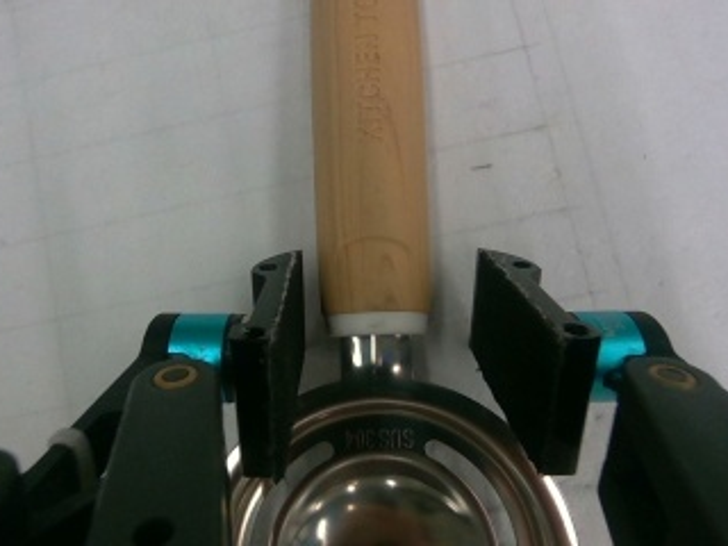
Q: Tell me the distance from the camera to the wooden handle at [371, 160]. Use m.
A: about 0.097 metres
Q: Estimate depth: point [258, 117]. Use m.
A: about 0.111 metres
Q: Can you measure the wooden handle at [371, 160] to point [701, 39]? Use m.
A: about 0.080 metres
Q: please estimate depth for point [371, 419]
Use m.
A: about 0.081 metres
